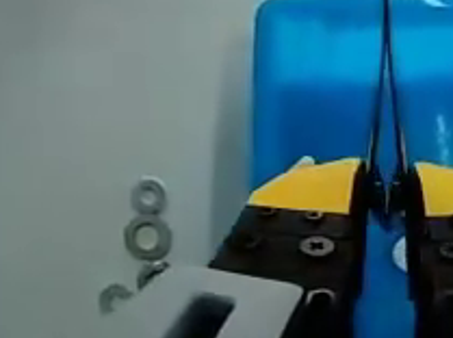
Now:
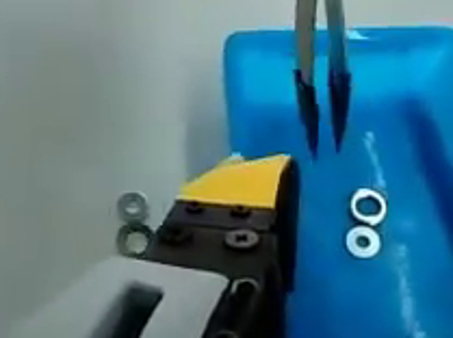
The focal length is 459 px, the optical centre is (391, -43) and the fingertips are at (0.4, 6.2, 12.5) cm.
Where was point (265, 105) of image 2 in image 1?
[301, 81]
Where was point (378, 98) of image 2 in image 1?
[450, 77]
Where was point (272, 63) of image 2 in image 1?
[311, 34]
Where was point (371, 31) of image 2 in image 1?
out of view
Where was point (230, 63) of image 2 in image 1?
[264, 32]
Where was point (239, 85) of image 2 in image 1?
[273, 57]
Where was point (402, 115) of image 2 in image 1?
out of view
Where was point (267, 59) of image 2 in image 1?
[306, 28]
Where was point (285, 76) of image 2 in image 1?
[326, 50]
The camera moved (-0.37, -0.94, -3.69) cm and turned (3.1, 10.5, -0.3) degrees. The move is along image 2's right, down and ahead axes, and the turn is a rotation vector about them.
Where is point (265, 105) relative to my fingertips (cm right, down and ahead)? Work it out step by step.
Match in image 1: (301, 81)
Lens distortion: too large to triangulate
Estimated depth: about 22.2 cm
Right of the camera: about -6.5 cm
Down from the camera: about 7.6 cm
Offset = (right, down, depth) - fingertips = (-6.5, 7.6, 22.2) - (0.4, 6.2, 12.5) = (-6.9, 1.4, 9.7) cm
Between the fingers? no
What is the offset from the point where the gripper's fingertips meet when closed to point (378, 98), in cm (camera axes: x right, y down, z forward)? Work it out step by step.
Match in image 1: (450, 77)
Lens distortion: too large to triangulate
Estimated depth: about 24.7 cm
Right of the camera: about -0.7 cm
Down from the camera: about 7.8 cm
Offset = (right, down, depth) - fingertips = (-0.7, 7.8, 24.7) - (0.4, 6.2, 12.5) = (-1.1, 1.6, 12.2) cm
Between the fingers? no
